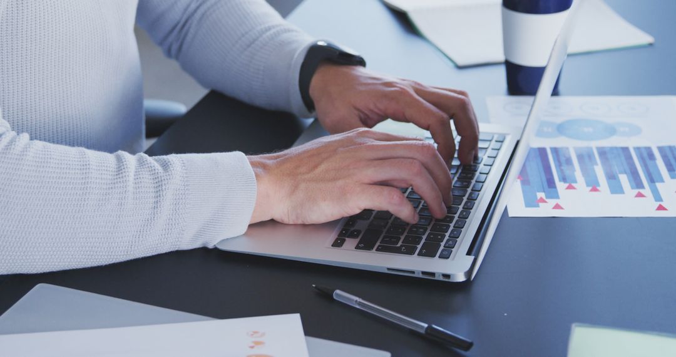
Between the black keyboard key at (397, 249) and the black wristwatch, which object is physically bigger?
The black wristwatch, I'd say.
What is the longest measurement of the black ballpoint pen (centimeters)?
close to 14.1 centimetres
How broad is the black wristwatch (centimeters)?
Probably around 4.6 centimetres.
